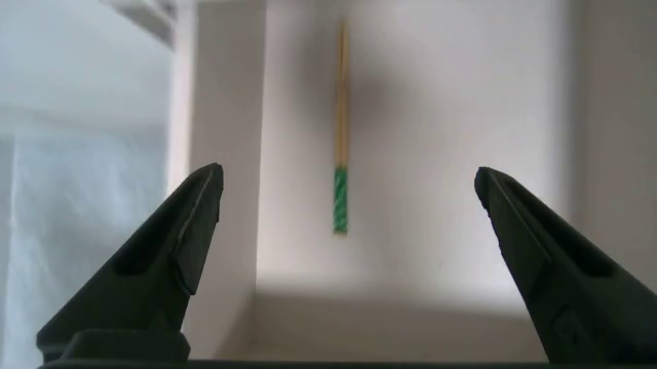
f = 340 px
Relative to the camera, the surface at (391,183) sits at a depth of 14.0 inches.
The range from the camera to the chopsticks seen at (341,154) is 14.4 inches.
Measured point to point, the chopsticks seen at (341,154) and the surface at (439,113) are 4.3 inches apart.
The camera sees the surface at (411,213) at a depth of 13.8 inches.
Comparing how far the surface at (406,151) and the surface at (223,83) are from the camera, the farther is the surface at (406,151).
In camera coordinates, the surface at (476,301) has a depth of 13.2 inches.
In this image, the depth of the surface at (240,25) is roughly 12.3 inches.
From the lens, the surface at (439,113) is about 13.7 inches away.
